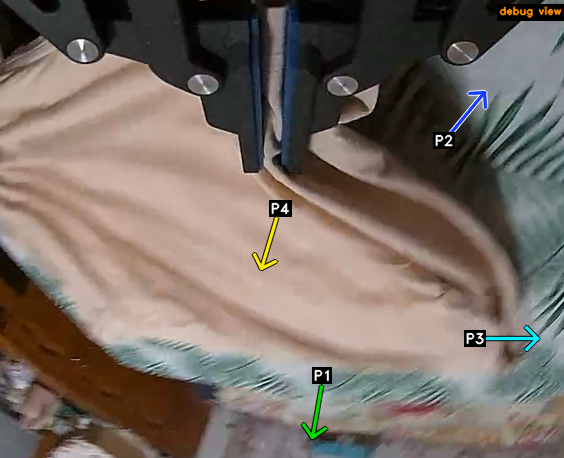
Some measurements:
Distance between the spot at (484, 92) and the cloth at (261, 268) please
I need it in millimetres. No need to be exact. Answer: ~193 millimeters
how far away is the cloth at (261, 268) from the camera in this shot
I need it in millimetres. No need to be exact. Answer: ~286 millimeters
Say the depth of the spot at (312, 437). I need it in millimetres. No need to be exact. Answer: ~1794 millimeters
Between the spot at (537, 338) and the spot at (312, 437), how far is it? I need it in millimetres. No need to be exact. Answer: ~1802 millimeters
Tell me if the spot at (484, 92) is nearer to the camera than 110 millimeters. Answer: no
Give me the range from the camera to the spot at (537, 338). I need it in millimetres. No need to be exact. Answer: ~277 millimeters
